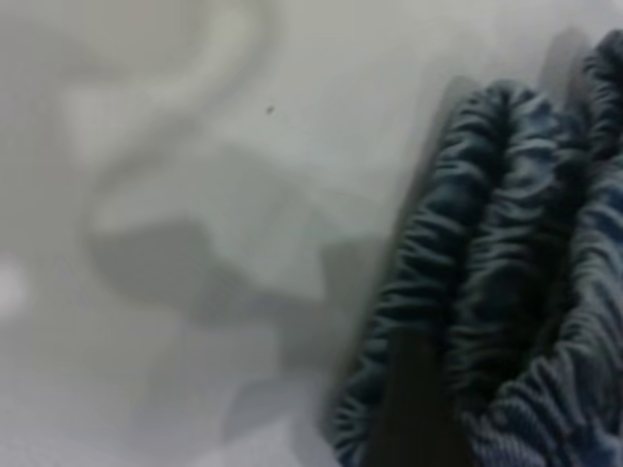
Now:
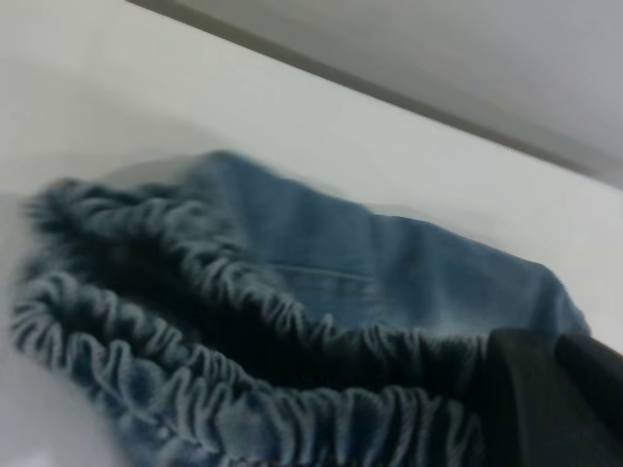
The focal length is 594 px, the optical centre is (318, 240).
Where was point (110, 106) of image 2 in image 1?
out of view
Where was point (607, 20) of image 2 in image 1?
out of view
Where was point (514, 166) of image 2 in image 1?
out of view
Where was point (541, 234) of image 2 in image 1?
out of view
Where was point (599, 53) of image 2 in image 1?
out of view
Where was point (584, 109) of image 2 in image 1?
out of view
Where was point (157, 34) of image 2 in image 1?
out of view
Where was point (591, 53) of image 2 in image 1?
out of view
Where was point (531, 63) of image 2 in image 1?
out of view
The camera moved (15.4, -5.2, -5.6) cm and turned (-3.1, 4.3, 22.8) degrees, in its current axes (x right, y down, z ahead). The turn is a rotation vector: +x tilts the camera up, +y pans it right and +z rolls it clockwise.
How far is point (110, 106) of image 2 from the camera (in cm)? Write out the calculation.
Match in image 1: out of view, so can't triangulate
Depth ≈ 26.0 cm
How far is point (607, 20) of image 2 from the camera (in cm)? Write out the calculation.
Match in image 1: out of view, so can't triangulate
Depth ≈ 41.4 cm
